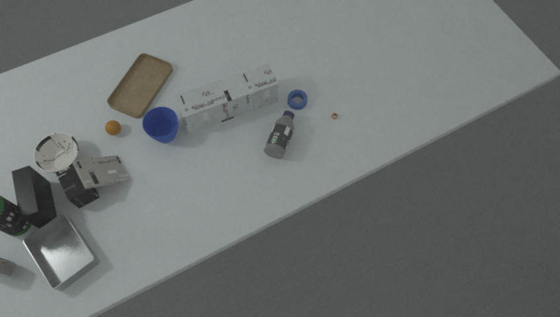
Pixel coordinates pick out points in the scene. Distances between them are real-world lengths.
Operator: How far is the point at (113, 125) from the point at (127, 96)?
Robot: 12.0 cm
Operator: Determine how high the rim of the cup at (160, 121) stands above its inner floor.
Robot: 6.1 cm
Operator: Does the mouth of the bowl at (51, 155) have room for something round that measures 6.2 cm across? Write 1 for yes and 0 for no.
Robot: 1
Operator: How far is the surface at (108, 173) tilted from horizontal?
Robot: 39 degrees
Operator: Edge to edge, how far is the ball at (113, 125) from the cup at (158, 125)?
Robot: 7.7 cm
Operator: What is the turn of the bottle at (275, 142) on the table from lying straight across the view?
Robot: 71 degrees
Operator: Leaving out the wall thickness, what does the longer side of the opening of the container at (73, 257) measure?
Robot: 14.2 cm
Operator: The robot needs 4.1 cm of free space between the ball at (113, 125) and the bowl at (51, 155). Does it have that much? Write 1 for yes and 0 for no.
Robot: 1
